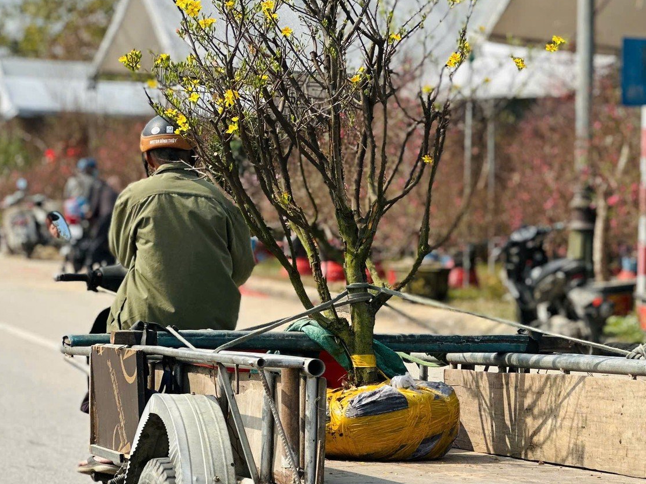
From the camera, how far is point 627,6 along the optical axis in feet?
67.0

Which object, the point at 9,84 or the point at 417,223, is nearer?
the point at 417,223

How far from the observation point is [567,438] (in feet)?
15.8

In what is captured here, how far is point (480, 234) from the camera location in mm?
20551

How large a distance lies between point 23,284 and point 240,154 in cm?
1001

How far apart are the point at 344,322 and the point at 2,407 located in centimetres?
571

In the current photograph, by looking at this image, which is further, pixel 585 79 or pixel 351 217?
pixel 585 79

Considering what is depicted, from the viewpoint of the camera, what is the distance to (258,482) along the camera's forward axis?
4.23 meters

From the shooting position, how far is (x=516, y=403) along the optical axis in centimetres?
514

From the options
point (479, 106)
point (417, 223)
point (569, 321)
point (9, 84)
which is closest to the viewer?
point (569, 321)

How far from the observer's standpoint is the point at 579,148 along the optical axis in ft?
52.9

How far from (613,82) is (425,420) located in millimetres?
16641

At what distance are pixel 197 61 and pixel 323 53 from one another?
0.47 meters

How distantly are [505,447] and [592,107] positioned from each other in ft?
46.1

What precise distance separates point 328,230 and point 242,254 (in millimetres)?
6430

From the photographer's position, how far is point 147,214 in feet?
19.1

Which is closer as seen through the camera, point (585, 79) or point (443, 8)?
point (585, 79)

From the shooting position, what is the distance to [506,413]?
521 cm

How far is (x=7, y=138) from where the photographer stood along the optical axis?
148 ft

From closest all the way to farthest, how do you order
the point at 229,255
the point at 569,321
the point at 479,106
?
the point at 229,255 < the point at 569,321 < the point at 479,106

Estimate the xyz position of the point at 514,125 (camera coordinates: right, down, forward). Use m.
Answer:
(3.45, -2.11, 26.77)

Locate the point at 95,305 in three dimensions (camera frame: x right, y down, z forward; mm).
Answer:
(-2922, 820, 19466)

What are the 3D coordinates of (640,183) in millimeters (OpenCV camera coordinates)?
(3520, -643, 16426)
